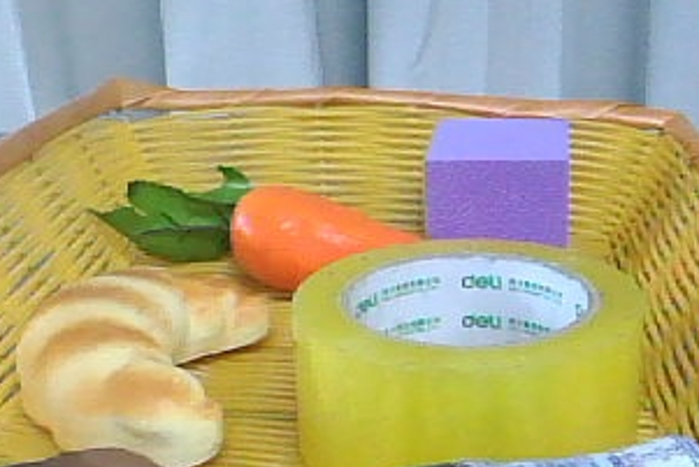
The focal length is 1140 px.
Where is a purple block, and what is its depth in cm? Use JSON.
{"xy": [498, 170], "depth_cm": 46.5}
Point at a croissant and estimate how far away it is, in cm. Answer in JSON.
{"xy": [105, 345], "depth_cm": 35.4}
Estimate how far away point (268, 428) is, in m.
0.383
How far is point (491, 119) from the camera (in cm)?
51.5
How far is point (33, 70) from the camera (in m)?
0.742
